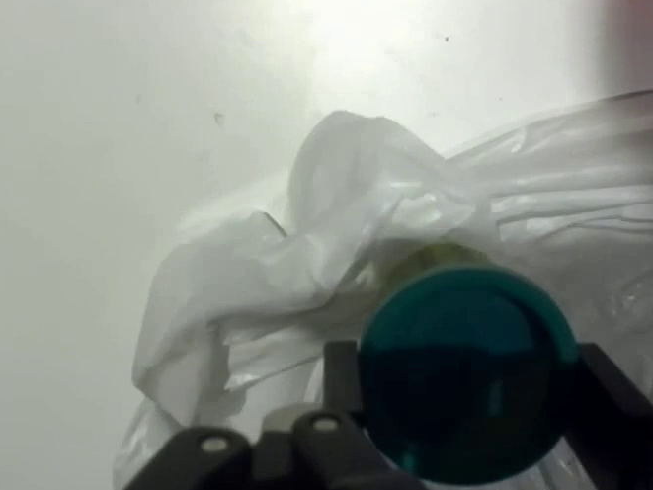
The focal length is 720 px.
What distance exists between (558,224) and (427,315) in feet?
0.215

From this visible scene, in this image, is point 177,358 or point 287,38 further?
point 287,38

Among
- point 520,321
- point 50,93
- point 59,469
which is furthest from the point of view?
point 59,469

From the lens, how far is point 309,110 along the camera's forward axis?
0.775ft

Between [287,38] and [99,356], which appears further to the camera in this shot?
[99,356]

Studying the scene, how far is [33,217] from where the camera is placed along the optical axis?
0.258 meters

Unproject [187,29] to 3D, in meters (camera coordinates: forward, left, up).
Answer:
(0.239, 0.045, 0.069)

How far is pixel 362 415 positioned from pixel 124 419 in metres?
0.160

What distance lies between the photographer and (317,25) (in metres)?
0.232

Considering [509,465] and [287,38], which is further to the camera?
[287,38]

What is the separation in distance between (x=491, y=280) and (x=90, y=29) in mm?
164

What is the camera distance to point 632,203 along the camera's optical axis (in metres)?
0.188

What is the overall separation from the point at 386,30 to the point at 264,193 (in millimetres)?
65

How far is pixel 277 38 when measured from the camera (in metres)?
0.234

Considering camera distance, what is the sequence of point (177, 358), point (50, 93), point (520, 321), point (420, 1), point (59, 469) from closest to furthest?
point (520, 321) < point (177, 358) < point (420, 1) < point (50, 93) < point (59, 469)

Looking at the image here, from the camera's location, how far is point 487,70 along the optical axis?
0.738 ft

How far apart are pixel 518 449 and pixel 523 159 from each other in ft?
0.288

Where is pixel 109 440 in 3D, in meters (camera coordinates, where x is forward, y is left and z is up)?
(0.268, 0.081, -0.073)

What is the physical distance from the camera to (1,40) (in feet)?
0.821

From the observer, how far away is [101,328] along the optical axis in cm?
26.1

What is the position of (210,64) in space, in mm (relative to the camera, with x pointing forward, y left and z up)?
(239, 37, 58)

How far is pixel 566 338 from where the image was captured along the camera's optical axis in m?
0.155
